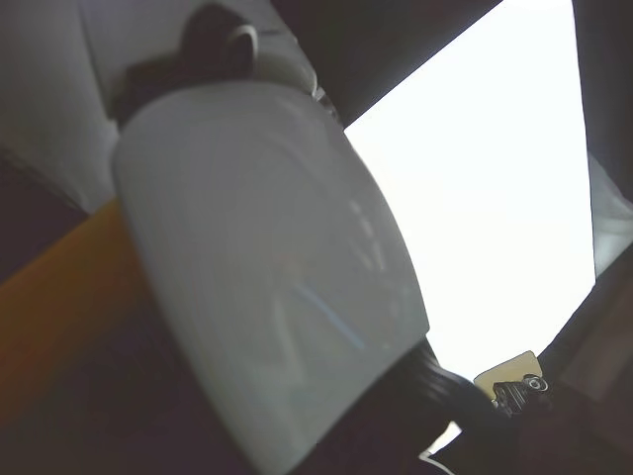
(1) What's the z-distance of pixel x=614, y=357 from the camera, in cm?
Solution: about 154.3 cm
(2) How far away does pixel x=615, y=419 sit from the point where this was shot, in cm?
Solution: about 146.0 cm
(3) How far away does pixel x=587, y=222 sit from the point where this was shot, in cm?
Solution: about 54.1 cm
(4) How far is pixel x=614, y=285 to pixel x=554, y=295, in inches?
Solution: about 62.2 in
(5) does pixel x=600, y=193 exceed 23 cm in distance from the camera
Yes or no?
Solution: yes
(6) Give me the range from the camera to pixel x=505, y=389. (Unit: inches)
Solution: about 12.3 in
